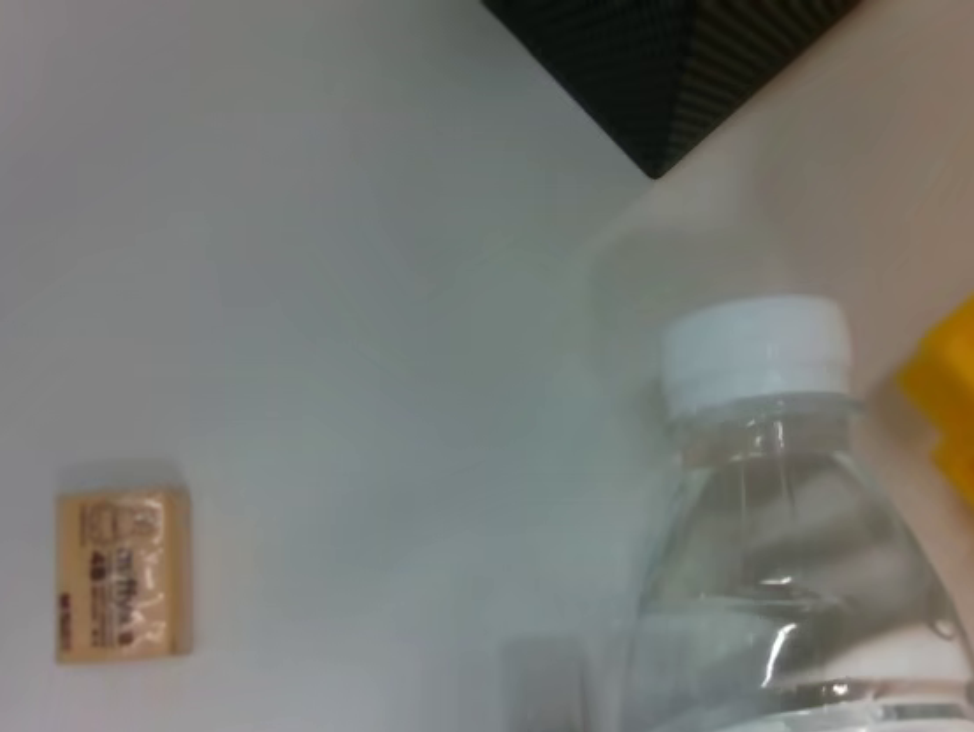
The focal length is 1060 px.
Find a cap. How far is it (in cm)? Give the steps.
Position in the image: (767, 344)
Opposite edges: (664, 365), (850, 338)
Span in pixels = √((850 − 664)² + (365 − 338)²) = 188 px
Actual span ≈ 3.3 cm
Distance from the camera = focal length × actual span / span in pixels = 1060 × 3.3 / 188 = 18.6 cm
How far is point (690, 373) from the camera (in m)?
0.193
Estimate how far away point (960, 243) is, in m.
0.218
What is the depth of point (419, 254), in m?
0.219
